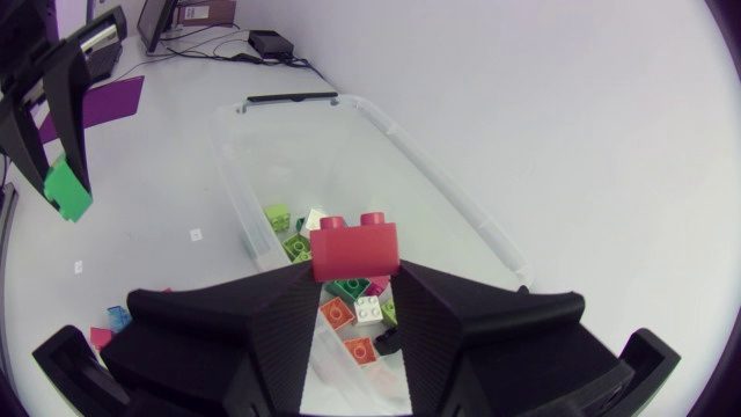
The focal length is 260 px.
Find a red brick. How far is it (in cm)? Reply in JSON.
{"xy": [354, 246], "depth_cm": 9.0}
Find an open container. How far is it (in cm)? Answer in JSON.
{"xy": [428, 162], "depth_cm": 25.8}
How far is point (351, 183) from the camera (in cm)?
34.2
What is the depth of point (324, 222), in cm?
9.8
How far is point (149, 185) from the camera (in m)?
0.315
